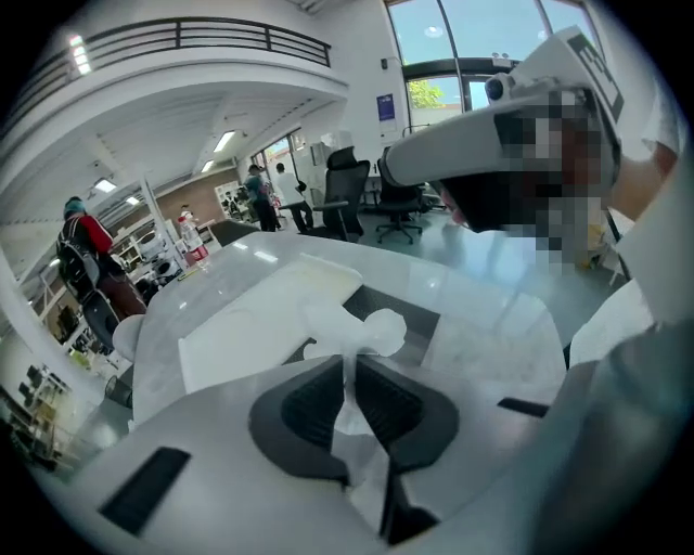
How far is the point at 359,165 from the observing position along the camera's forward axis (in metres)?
1.11

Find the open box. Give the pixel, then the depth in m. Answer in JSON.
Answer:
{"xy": [249, 324], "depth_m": 0.192}

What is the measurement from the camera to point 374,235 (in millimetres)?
2294

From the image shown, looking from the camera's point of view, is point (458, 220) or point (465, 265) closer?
point (458, 220)

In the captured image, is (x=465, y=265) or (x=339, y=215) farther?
(x=465, y=265)

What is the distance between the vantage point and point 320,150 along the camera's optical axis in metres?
2.82

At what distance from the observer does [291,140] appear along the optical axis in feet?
11.56

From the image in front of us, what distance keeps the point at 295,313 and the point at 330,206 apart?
34.41 inches

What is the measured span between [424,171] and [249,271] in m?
0.52

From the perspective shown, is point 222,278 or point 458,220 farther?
point 222,278

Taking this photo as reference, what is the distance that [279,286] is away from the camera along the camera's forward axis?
24.4cm

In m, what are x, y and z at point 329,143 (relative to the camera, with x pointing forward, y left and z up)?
(2.714, 0.356, 2.643)

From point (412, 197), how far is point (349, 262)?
1828 mm

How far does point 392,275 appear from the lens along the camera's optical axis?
337 mm

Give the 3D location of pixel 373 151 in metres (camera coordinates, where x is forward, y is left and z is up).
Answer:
(2.538, -0.484, 2.290)

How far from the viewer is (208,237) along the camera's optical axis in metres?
5.05

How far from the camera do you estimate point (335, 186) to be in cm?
132.2

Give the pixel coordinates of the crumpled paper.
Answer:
(359, 331)

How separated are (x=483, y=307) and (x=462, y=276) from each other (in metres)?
0.09
